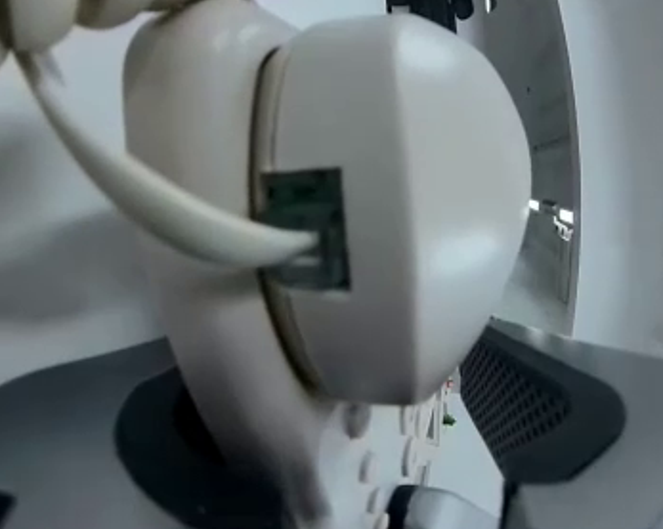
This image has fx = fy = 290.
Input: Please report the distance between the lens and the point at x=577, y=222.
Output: 2.18 m.
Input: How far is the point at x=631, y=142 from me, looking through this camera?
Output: 1.68 m.
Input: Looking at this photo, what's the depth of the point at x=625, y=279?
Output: 2.10 m.
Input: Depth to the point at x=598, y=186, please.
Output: 1.96 m.
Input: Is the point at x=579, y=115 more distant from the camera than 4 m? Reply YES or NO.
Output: NO.
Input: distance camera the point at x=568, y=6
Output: 1.44 m.
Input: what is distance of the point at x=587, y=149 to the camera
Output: 1.90 m.
